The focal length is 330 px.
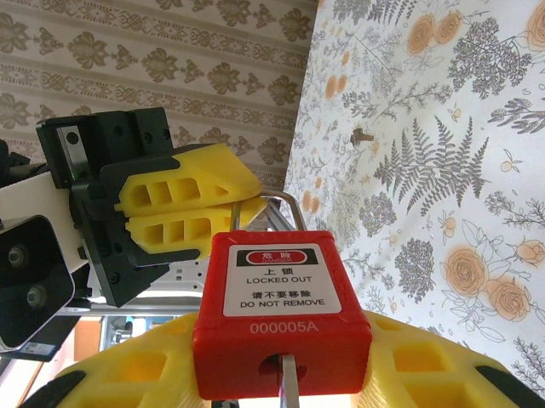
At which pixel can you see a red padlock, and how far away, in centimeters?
(280, 297), 7.8 centimeters

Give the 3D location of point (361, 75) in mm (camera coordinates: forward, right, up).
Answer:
(468, 122, 182)

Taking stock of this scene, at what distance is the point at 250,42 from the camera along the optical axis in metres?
0.72

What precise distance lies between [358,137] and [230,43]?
0.41 meters

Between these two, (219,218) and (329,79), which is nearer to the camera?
(219,218)

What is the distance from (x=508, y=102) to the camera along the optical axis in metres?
0.25

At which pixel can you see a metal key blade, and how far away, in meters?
(290, 378), 0.068 meters

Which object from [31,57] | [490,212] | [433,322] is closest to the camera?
[490,212]

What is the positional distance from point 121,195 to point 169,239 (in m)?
0.03

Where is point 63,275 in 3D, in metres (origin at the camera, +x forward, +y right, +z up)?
(0.148, -0.095, -0.032)

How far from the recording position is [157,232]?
0.17 meters

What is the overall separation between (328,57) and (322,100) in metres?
0.08

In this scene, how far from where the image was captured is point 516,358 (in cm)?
22.9

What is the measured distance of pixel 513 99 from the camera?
249 millimetres

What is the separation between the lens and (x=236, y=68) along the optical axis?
729 millimetres

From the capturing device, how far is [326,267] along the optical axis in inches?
3.46

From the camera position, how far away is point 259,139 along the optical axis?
78.9 cm

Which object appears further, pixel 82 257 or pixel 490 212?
pixel 490 212

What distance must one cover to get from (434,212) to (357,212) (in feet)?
0.46
